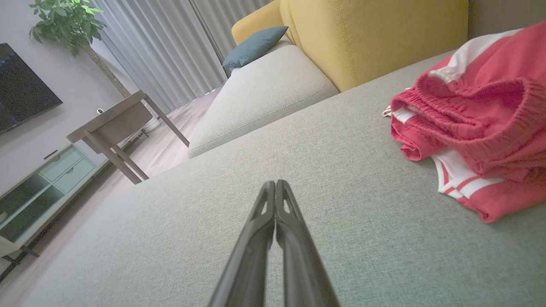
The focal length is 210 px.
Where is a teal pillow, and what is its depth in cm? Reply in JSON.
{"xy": [254, 47], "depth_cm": 156.2}
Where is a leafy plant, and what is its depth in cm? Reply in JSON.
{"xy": [68, 21], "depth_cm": 241.4}
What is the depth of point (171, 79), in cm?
364.8
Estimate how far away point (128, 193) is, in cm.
55.4
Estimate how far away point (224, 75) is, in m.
3.602
